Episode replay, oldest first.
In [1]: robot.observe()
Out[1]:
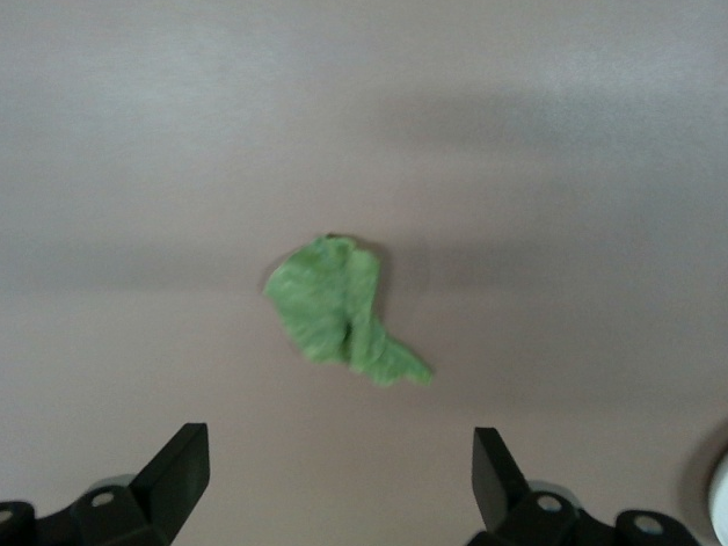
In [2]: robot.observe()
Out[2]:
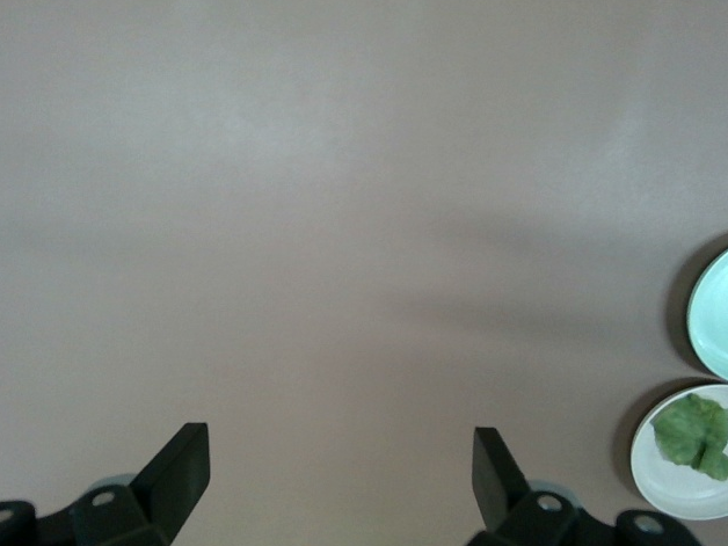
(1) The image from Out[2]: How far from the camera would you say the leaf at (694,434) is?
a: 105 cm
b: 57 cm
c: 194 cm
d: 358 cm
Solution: b
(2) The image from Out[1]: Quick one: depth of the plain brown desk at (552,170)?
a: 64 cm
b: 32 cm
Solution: b
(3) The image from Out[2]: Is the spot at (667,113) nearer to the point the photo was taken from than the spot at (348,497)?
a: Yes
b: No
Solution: a
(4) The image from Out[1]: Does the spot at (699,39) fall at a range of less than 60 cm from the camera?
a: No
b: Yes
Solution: b
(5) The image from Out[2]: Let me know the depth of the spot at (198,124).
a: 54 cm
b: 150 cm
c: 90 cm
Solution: a
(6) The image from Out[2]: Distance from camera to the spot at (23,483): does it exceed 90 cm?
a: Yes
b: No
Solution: b
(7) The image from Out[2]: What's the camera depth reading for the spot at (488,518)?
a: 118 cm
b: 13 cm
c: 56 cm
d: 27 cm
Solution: b
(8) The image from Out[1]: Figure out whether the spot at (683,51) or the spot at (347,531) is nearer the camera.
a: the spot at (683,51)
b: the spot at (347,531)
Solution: a
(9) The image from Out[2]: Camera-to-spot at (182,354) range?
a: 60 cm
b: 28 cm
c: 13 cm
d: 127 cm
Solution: a
